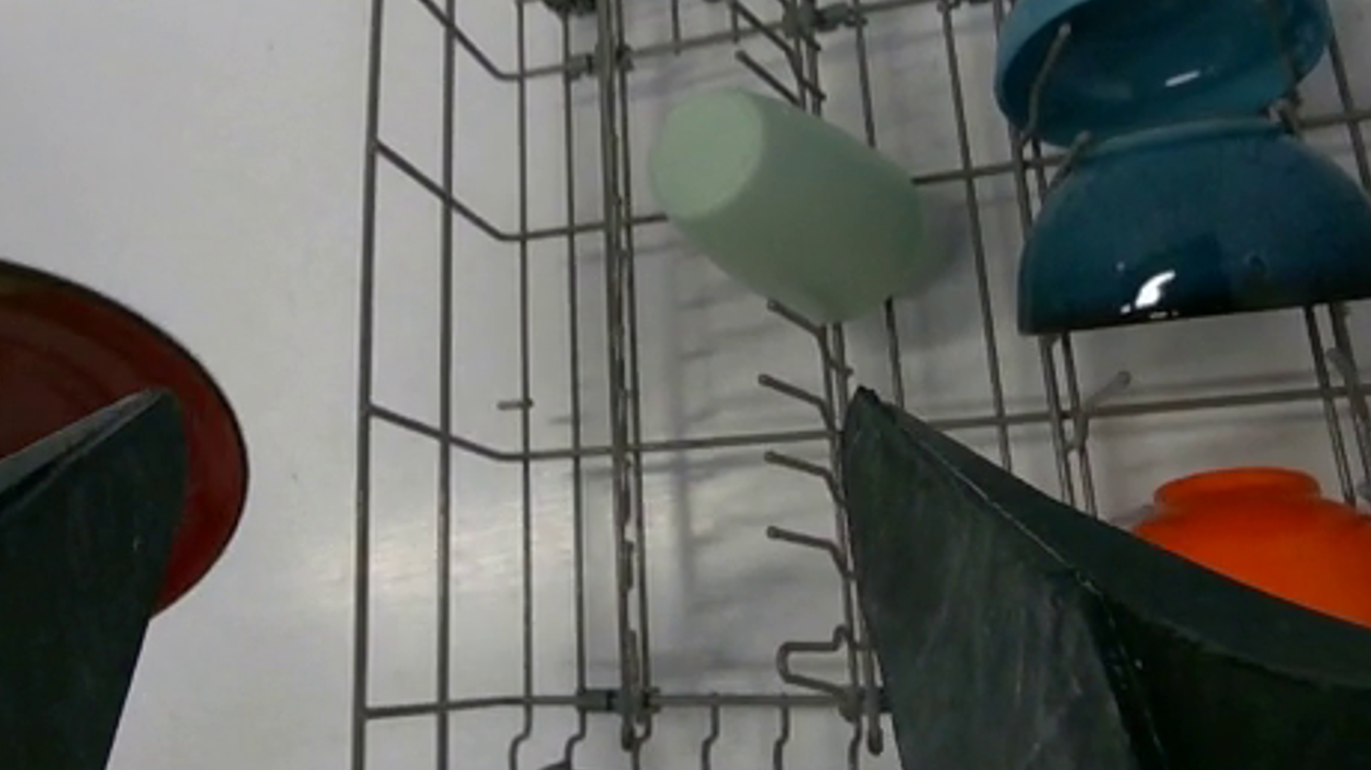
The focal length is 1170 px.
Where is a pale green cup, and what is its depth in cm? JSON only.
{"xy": [804, 215], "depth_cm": 43.3}
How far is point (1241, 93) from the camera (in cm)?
47.2
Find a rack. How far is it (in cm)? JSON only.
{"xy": [626, 720], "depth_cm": 49.2}
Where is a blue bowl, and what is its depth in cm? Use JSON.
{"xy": [1214, 215], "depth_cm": 37.4}
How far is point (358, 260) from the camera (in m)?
0.66
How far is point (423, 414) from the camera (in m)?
0.62
